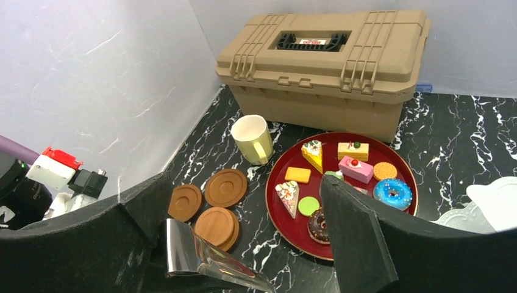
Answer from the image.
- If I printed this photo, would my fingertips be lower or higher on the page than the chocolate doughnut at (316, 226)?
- higher
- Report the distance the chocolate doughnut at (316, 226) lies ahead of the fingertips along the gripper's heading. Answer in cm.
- approx. 12.7 centimetres
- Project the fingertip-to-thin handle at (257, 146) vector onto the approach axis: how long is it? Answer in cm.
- approx. 29.4 centimetres
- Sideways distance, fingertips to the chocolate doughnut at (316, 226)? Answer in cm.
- right: 11.9 centimetres
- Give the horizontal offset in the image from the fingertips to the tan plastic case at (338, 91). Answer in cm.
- right: 16.8 centimetres
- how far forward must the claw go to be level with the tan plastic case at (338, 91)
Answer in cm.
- approx. 33.3 centimetres
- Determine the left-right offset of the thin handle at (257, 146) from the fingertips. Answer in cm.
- right: 0.9 centimetres
